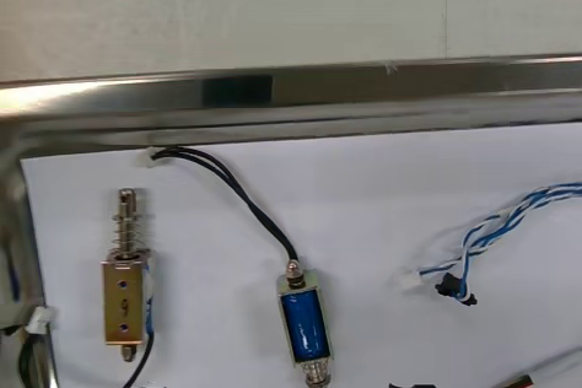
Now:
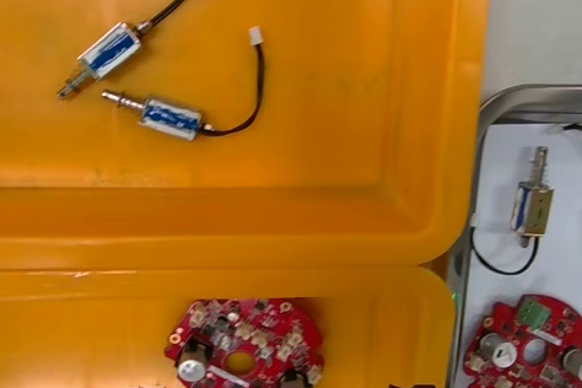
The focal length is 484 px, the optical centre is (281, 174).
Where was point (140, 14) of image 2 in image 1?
out of view
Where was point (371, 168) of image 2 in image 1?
out of view
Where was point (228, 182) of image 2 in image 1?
out of view
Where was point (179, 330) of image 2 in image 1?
out of view
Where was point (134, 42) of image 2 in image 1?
out of view
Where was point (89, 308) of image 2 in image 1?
out of view
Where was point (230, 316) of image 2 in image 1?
out of view
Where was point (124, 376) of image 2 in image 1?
out of view
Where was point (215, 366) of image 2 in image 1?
out of view
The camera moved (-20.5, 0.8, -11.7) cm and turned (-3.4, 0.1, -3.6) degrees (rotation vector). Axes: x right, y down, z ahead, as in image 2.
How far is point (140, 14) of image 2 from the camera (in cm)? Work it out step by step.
Same point in image 1: out of view, so can't triangulate
Depth ≈ 24.9 cm
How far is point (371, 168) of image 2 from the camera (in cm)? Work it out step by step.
Same point in image 1: out of view, so can't triangulate
Depth ≈ 28.0 cm
